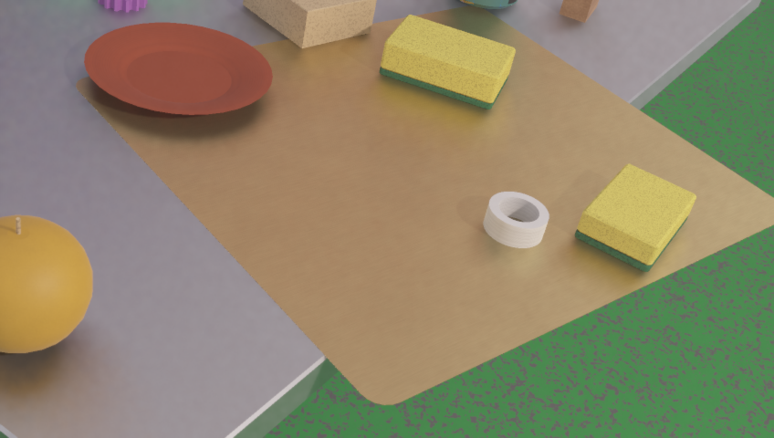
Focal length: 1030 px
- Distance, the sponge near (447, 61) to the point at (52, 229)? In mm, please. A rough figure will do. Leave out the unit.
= 450
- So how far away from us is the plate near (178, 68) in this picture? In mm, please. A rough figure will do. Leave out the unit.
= 897
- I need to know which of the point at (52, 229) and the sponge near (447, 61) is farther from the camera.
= sponge near (447, 61)
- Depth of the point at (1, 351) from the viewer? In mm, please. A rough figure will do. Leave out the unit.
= 586
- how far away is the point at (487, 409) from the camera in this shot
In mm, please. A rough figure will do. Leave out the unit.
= 1976
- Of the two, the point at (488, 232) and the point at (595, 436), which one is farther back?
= point at (595, 436)
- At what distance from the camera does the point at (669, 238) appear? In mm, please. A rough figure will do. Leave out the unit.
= 809
